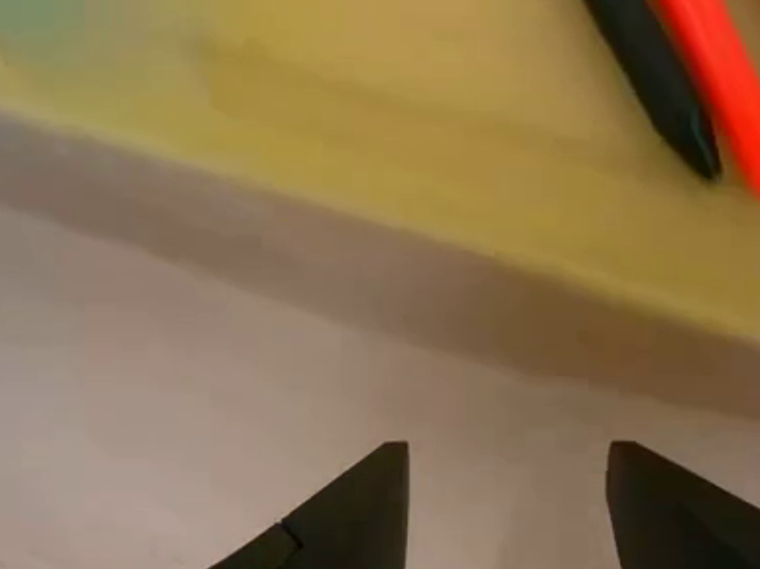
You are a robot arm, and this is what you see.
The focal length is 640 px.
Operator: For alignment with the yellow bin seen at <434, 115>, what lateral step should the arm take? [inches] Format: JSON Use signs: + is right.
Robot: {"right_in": -0.7}
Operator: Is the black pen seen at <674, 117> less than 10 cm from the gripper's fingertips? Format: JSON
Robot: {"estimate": true}
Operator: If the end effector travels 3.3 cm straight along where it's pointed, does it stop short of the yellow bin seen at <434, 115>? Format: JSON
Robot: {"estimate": true}
